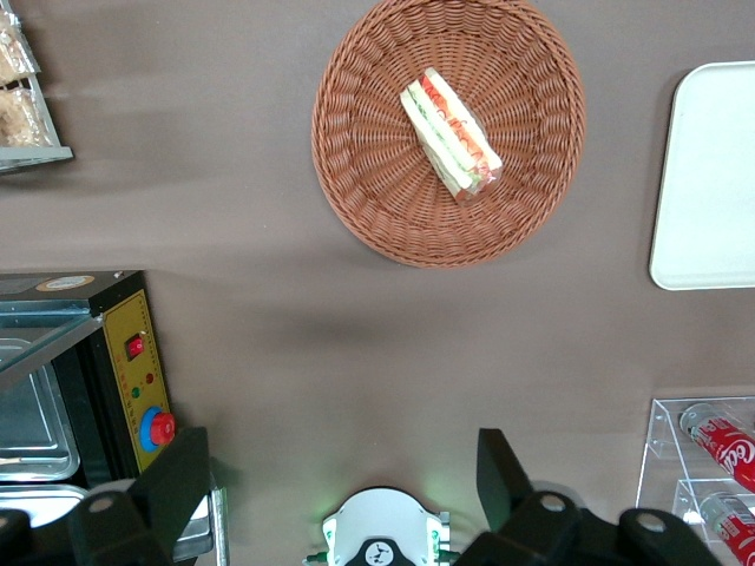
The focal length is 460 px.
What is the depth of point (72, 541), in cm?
9.4
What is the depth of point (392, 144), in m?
0.535
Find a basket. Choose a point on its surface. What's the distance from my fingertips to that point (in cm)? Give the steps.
Where the fingertips would meet: at (346, 435), depth ~ 16.3 cm
Basket: at (367, 177), depth ~ 54.9 cm
Ahead = object depth - fingertip depth = 54.9 - 16.3 = 38.6 cm
Right of the fingertips ~ -0.4 cm
Down from the fingertips ~ -18.6 cm
Straight-line distance = sqrt(ahead**2 + right**2 + down**2) = sqrt(38.6**2 + (-0.4)**2 + (-18.6)**2) = 42.8 cm
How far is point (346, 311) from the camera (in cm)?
61.9
